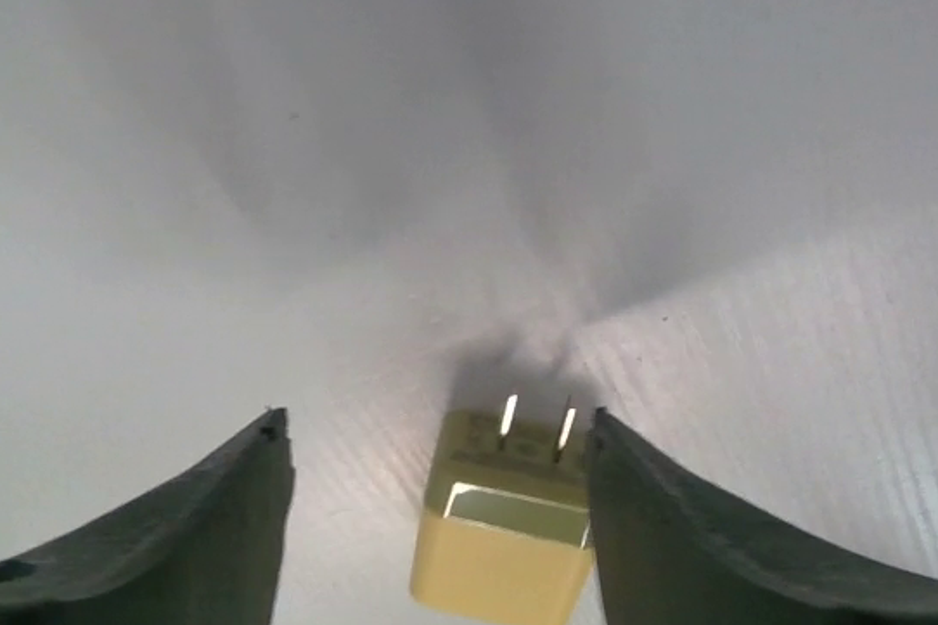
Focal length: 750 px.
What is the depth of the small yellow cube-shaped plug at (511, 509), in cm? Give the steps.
Real size ≈ 4.9 cm
Edges: (491, 622), (527, 422)
Size in the image = √((527 - 491)² + (622 - 422)²) = 203 px
Depth = focal length × real size / size in the image = 750 × 4.9 / 203 = 18.1 cm
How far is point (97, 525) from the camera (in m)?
0.09
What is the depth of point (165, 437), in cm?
20.3
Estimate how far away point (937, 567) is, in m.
0.19
